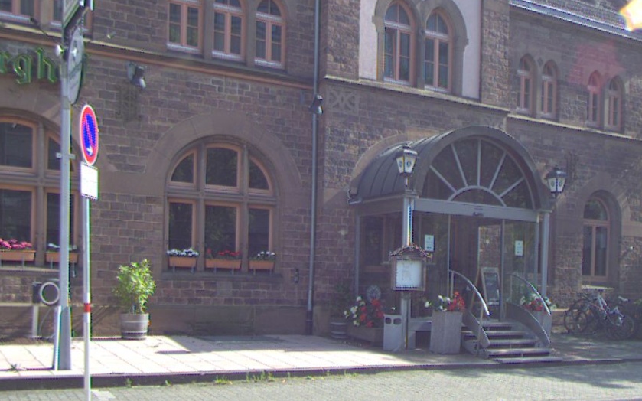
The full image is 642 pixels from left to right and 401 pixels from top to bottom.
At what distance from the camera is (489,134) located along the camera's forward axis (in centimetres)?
1550

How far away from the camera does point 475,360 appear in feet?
42.9

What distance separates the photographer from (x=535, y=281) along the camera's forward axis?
52.4ft

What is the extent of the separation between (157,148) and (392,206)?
184 inches

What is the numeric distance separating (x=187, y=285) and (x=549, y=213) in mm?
10104

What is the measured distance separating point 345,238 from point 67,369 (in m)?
7.53

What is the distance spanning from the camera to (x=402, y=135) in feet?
56.2

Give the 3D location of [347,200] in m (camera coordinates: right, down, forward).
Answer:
(0.55, 0.03, 15.81)

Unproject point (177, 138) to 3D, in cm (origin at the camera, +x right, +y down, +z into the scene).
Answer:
(-279, -115, 1498)

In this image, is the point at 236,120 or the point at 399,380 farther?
the point at 236,120

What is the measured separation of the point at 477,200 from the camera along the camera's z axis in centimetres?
1753

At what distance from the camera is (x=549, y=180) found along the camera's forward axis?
16.2 meters

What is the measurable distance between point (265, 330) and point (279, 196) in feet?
8.93

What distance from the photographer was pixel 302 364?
37.4 feet

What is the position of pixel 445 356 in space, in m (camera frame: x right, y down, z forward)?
(2.25, 2.67, 13.28)

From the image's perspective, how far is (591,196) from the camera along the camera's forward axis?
2102 centimetres

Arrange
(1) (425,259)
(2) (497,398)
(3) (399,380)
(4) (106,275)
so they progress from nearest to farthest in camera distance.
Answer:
(2) (497,398)
(3) (399,380)
(4) (106,275)
(1) (425,259)

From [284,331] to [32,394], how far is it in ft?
23.4

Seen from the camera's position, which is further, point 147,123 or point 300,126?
point 300,126

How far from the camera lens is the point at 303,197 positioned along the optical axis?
16200 mm

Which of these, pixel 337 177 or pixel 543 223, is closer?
pixel 337 177

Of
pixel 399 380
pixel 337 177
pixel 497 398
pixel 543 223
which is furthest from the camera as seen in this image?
pixel 543 223

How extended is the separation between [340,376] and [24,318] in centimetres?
581
